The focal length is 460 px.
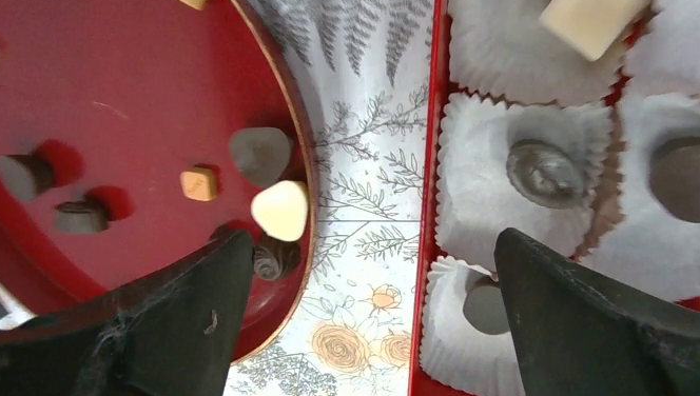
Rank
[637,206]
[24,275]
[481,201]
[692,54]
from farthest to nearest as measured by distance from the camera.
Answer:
[24,275]
[481,201]
[637,206]
[692,54]

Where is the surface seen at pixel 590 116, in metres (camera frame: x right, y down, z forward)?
(0.097, -0.033, 0.177)

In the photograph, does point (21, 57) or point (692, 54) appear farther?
point (21, 57)

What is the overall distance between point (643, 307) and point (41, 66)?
331 millimetres

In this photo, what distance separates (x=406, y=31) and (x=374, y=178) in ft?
0.249

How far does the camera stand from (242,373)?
342mm

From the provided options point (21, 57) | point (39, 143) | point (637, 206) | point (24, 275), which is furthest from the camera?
point (24, 275)

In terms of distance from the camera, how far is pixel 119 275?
0.342 metres

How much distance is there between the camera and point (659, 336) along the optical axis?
2.44 inches

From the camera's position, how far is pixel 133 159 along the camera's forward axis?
28.9 cm

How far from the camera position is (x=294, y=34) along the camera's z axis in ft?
0.730

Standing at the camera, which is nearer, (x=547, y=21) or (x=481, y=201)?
(x=547, y=21)

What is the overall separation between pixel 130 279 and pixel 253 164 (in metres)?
0.169

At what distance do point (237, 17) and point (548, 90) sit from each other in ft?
0.494

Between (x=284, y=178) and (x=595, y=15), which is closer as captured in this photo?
(x=595, y=15)

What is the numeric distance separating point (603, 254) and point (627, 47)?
9.3 centimetres

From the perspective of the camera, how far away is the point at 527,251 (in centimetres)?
11.8

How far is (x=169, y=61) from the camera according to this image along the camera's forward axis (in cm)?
25.0

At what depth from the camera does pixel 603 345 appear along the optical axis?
0.254 ft

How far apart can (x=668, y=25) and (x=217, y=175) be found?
0.229m

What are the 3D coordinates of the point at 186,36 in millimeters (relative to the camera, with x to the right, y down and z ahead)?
(-85, -85, 240)

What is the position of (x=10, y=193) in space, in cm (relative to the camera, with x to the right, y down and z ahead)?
(-24.8, -0.4, 34.5)

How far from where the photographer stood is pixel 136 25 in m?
0.248
